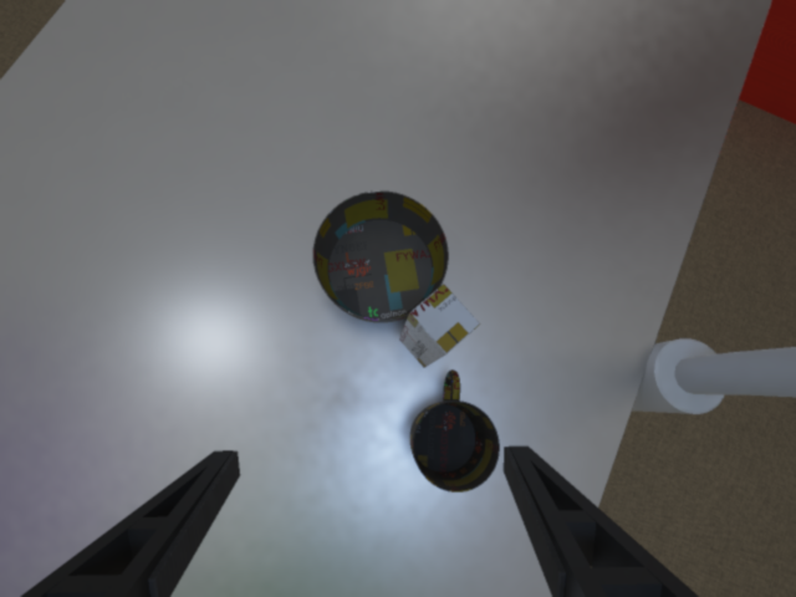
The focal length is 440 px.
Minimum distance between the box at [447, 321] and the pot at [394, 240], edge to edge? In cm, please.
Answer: 0.6 centimetres
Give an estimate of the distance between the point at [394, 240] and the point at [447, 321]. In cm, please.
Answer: 22.1 centimetres
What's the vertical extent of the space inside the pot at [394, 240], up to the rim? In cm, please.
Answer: 5.9 centimetres
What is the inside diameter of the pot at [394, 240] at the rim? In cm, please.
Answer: 15.2 centimetres
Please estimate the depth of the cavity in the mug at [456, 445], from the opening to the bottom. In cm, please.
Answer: 8.7 centimetres
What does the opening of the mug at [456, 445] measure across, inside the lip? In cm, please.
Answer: 8.3 centimetres
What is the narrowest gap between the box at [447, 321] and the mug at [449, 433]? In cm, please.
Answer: 1.9 centimetres
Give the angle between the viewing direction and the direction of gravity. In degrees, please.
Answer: 13°
